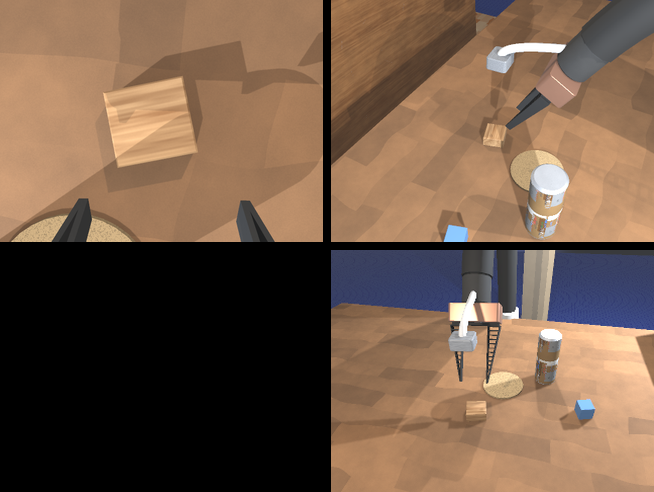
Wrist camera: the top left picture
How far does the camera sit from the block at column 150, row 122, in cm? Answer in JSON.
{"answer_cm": 15.2}
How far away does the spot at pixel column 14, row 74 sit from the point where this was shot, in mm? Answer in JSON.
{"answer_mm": 178}
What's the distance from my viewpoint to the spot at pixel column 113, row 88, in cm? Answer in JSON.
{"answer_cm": 17.5}
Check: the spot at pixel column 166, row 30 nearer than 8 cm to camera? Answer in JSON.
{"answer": false}
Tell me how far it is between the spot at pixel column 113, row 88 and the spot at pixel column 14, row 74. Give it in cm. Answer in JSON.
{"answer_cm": 6.3}
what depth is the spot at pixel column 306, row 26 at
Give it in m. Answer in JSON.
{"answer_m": 0.171}
